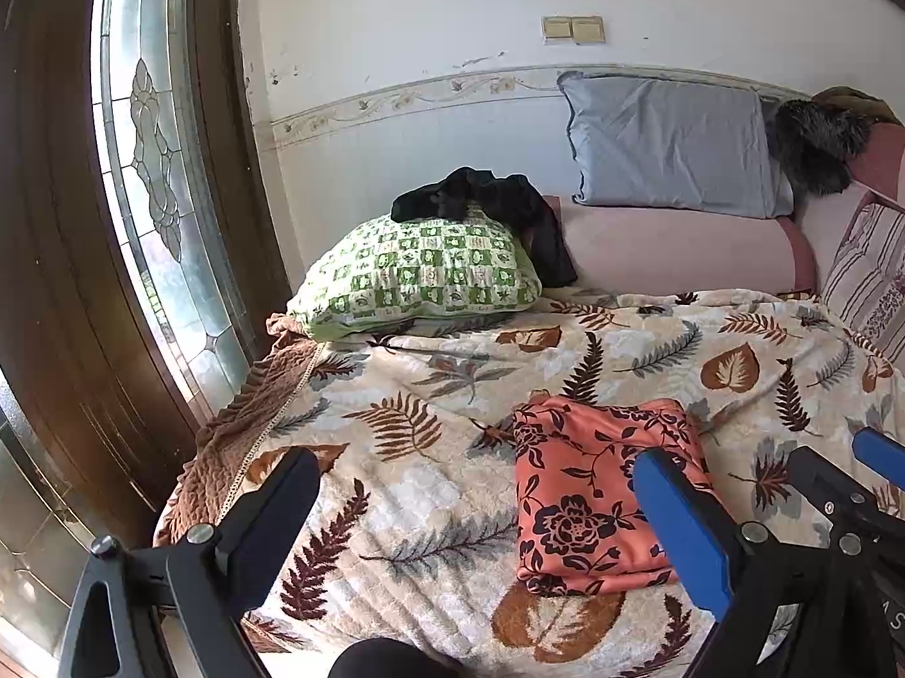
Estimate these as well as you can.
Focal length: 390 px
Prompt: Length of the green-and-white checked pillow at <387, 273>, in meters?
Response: 0.491 meters.

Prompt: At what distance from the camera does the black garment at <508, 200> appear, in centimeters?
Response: 87.4 centimeters.

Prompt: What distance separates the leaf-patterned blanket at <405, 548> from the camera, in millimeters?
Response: 394 millimeters.

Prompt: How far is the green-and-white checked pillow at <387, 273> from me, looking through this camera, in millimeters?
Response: 767 millimeters.

